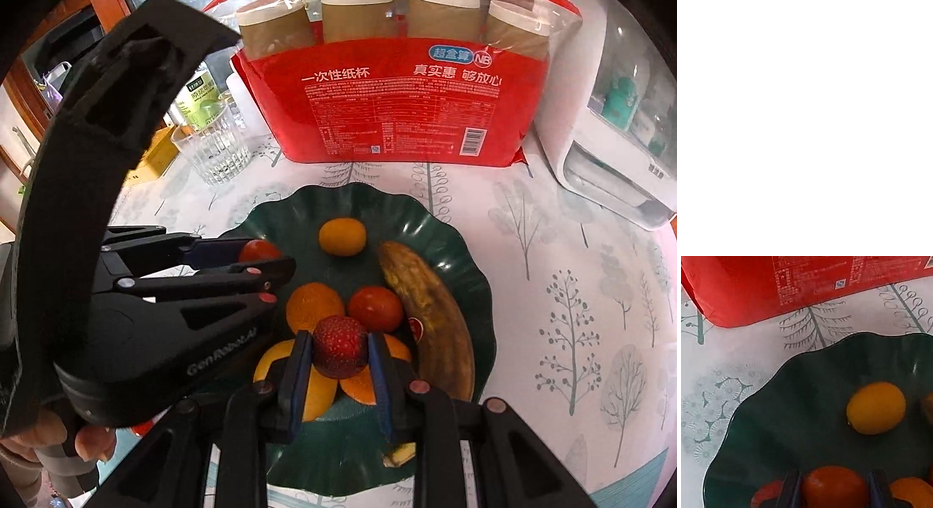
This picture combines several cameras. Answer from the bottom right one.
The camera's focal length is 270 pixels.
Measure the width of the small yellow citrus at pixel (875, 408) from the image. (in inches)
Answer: Around 1.5 in across.
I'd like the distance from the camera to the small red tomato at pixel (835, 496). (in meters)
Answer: Close to 0.107 m.
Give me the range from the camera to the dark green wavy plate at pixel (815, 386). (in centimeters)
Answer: About 17.4 cm.
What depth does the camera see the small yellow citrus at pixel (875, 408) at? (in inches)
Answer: Somewhere near 6.1 in.
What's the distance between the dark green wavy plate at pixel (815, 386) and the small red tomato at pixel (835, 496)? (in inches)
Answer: Roughly 3.4 in in a straight line.
